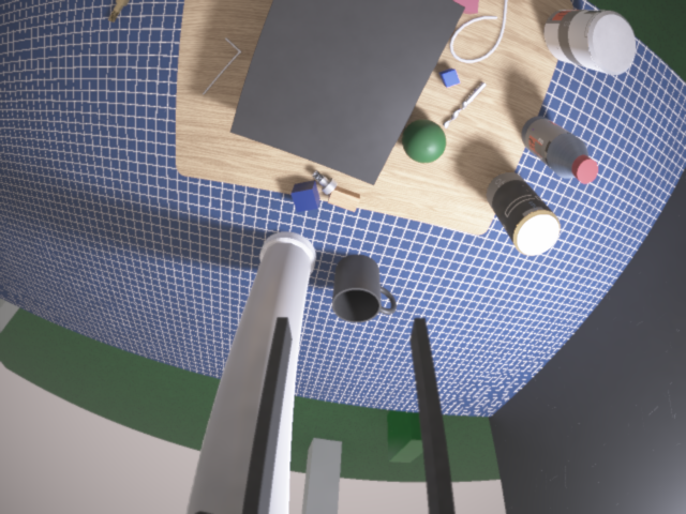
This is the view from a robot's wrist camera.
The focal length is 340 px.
What is the distance between the camera and point (418, 262) in centimeters?
Answer: Around 55.3 centimetres.
How far apart are point (418, 262) and the bolt located at (325, 182) in real space, point to point in centimeters?
Answer: Around 20.9 centimetres.
How far back from the lens is point (573, 428) in centimeters?
Answer: Around 55.8 centimetres.
how far the block located at (449, 77) from the box located at (342, 77)
(in centimeters)
Answer: Around 14.2 centimetres.
Does the camera see the box located at (342, 77) at a greater distance than the bolt located at (325, 182)? (Y/N)
Answer: N.
How far does the ball located at (423, 140) lie from the point of view of this shot in centimeters?
Answer: Around 37.6 centimetres.
I want the depth gap: how far behind the block located at (449, 77) is the cube located at (306, 196) in centimeters?
Answer: Around 9.6 centimetres.
